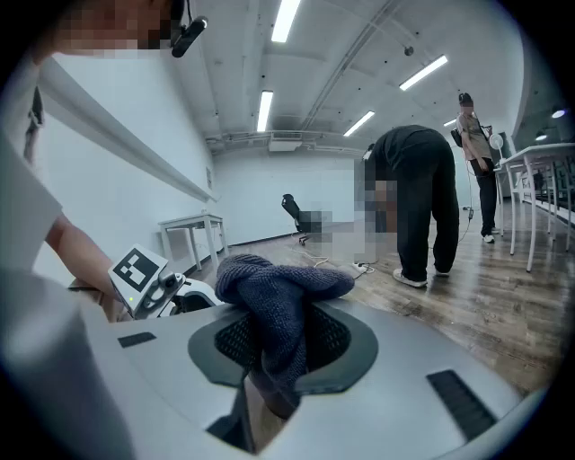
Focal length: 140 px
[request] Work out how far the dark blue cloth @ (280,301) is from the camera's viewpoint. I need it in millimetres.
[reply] 74 millimetres
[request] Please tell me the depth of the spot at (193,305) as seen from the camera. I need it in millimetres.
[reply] 195 millimetres
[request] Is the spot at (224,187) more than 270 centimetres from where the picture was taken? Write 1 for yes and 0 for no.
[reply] 1
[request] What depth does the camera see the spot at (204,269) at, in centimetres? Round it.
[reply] 191 centimetres
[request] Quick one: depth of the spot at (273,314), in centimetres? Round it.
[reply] 7 centimetres
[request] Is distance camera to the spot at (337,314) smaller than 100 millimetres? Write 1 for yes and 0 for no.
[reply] 1
